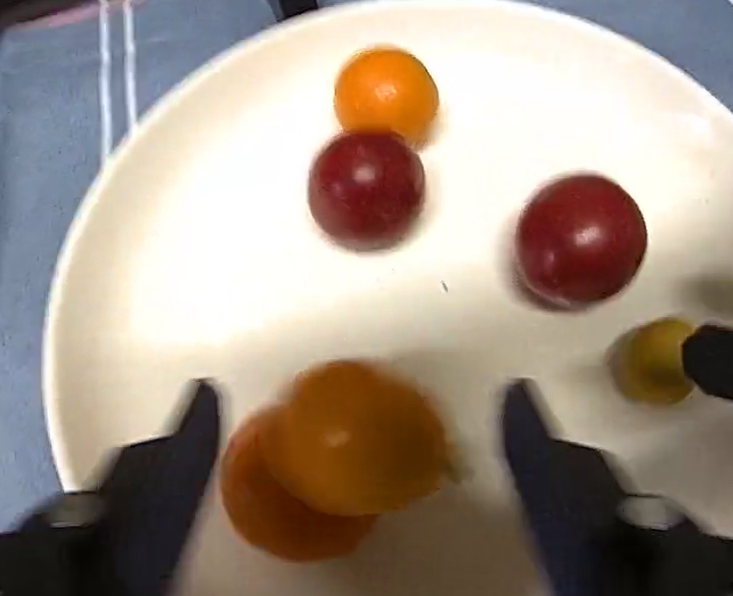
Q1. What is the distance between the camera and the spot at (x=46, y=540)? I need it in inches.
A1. 2.8

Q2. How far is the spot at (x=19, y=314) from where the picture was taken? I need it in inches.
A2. 8.0

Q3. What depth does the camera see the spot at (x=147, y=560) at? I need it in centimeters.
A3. 7.8

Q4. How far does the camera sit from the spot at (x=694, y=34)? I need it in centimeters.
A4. 24.3

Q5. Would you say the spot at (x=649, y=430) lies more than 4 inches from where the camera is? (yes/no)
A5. yes

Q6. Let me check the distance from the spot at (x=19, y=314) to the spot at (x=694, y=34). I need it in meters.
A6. 0.311

